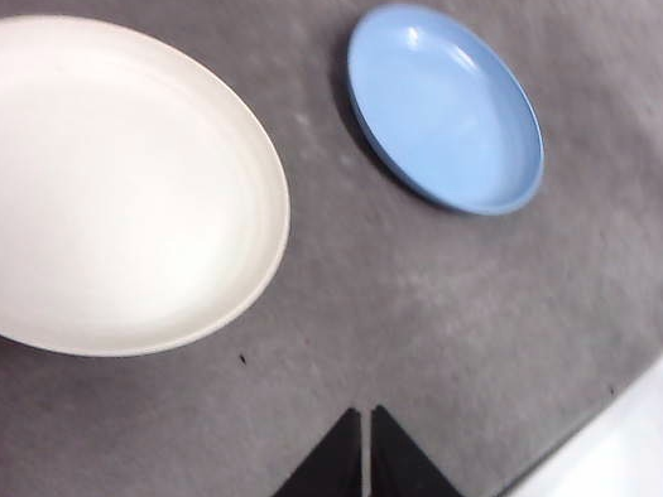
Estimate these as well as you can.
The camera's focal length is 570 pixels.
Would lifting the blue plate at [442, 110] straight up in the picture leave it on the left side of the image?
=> no
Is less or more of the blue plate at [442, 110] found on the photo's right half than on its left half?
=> more
